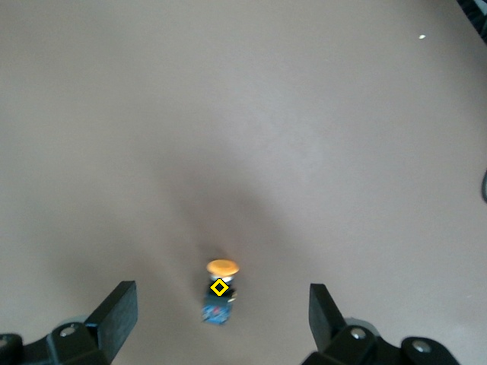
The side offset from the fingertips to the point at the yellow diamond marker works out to 2.1 cm to the left.
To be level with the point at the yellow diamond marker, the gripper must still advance 21.5 cm.
